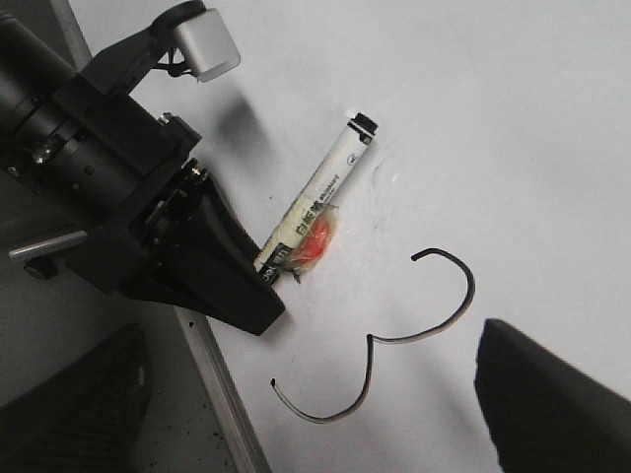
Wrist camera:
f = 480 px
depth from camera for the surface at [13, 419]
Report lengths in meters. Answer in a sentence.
Along the camera's viewing axis, the surface at [13, 419] is 0.072 meters out.
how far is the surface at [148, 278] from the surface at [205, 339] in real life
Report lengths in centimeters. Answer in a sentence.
The distance of the surface at [205, 339] from the surface at [148, 278] is about 9.3 centimeters.
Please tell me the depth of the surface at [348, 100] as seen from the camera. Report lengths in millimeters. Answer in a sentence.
The range from the camera to the surface at [348, 100] is 284 millimeters.
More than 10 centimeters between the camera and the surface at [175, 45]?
Yes.
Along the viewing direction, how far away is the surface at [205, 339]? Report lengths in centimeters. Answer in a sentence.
Seen from the camera, the surface at [205, 339] lies at a depth of 31.0 centimeters.
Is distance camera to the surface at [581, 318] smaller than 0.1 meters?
No.
